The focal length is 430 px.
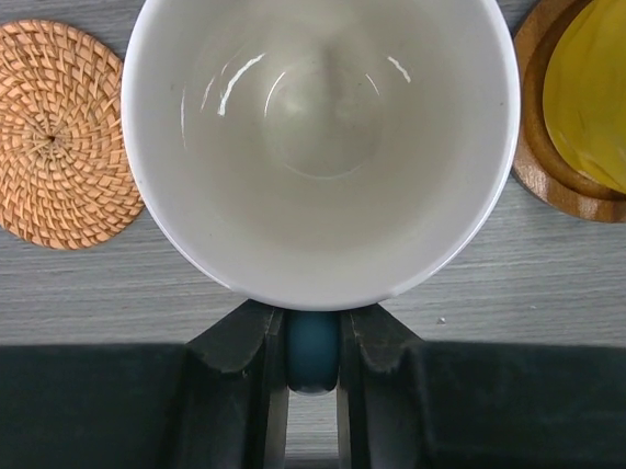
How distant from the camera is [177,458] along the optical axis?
0.127 feet

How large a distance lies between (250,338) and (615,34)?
0.13 m

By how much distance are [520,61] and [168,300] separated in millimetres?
200

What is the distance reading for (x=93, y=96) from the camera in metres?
0.19

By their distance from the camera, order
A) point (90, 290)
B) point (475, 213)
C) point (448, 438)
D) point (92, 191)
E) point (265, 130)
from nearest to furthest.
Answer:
point (448, 438)
point (475, 213)
point (265, 130)
point (92, 191)
point (90, 290)

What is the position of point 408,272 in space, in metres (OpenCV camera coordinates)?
(0.021, 0.008, 0.096)

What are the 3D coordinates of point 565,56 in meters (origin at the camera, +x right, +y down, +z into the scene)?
(0.092, -0.065, 0.152)

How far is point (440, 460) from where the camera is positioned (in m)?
0.04

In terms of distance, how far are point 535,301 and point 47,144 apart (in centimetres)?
24.9

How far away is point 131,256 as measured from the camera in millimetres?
221

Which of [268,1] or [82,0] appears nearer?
[268,1]

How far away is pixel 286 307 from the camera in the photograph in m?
0.10

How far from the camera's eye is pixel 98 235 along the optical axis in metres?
0.21

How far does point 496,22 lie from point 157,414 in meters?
0.09

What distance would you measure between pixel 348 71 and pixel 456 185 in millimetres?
68

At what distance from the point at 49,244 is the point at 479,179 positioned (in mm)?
210

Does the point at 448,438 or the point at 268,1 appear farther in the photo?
the point at 268,1

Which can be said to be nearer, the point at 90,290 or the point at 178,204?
the point at 178,204

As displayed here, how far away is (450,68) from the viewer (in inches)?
4.07

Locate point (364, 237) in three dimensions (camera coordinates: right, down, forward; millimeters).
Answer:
(13, 1, 109)

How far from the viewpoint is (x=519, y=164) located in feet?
0.60

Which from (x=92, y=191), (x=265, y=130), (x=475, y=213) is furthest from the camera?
(x=92, y=191)

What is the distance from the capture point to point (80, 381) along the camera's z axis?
0.03 meters
